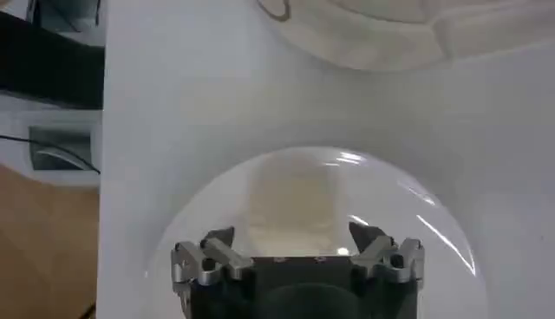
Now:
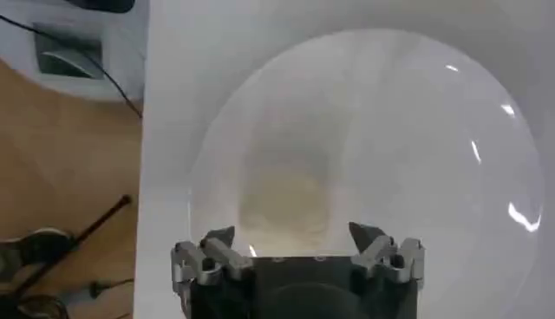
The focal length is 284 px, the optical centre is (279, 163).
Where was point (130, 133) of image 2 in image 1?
hidden
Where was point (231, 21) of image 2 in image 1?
[172, 144]
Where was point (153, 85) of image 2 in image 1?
[107, 207]
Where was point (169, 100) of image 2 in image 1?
[122, 220]
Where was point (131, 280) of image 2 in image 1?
out of view
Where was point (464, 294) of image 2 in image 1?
out of view
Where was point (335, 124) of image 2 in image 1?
[274, 226]
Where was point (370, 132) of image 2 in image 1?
[308, 229]
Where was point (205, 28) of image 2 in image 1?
[150, 153]
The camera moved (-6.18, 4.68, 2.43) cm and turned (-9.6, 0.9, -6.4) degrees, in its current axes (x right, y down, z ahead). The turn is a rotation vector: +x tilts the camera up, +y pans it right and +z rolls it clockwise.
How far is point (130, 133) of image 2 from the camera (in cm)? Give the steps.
Same point in image 1: hidden, so can't triangulate
Estimated depth ≈ 91.6 cm
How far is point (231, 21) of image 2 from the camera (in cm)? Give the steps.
Same point in image 1: (172, 144)
Lens distortion: small
Without the rotation = (172, 144) rotated by (9.6, -0.9, 6.4) degrees = (169, 82)
Parallax in x = 169 - 231 = -62 px
Pixels from centre = 169 - 279 = -110 px
Depth = (focal length × move right - pixels from centre × move ahead) / parallax = (284 × (-6.18) - (-110) × 2.43) / (-62) = (-1755.12 - (-267.3)) / (-62) = -1487.82 / (-62) = 24.0 cm
